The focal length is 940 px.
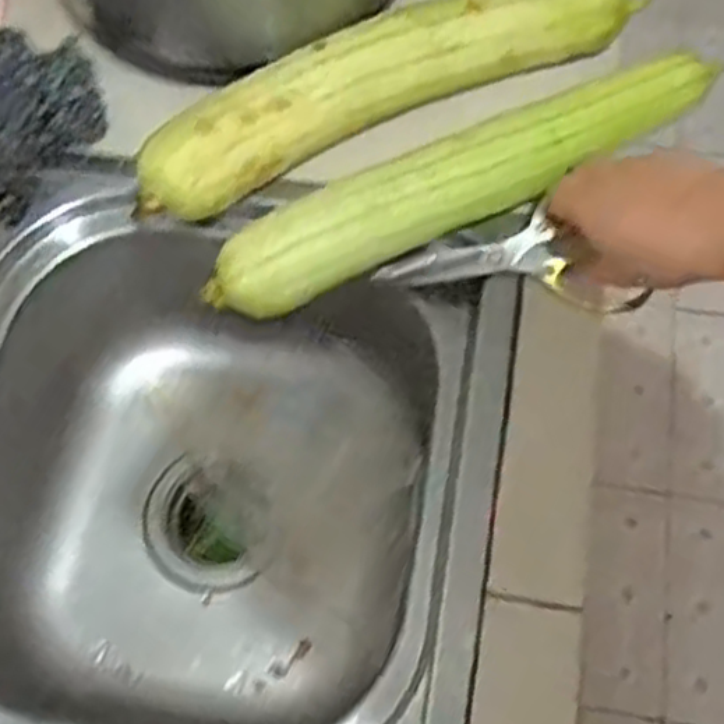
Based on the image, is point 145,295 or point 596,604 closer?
point 145,295

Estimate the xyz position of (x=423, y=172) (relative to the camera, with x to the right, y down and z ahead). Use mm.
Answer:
(39, -119, 588)

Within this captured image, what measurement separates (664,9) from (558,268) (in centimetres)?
117.2

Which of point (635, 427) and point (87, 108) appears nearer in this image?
point (87, 108)

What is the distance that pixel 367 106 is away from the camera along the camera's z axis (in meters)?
0.637

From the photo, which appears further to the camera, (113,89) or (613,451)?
(613,451)

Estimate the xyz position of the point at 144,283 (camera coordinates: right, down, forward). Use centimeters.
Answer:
(-16.5, -5.9, 71.5)

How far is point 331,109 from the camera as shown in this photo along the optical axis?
63.0 centimetres

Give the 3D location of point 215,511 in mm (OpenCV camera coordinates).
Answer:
(-109, 111, 711)

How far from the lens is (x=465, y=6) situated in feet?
2.063

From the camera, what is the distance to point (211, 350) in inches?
29.26

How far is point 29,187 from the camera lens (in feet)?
2.120

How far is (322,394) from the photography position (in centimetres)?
74.2

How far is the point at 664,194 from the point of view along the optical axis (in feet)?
1.713

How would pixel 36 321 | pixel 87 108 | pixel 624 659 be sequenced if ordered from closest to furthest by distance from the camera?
pixel 87 108 → pixel 36 321 → pixel 624 659

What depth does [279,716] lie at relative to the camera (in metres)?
0.665

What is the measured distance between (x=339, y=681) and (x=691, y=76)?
484 mm

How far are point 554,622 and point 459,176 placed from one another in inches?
10.74

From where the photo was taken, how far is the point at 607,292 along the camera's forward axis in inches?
23.66

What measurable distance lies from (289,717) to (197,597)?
109mm

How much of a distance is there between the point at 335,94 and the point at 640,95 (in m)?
0.205

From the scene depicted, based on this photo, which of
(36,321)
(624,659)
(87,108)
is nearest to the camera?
(87,108)

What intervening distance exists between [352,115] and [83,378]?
29.0 centimetres
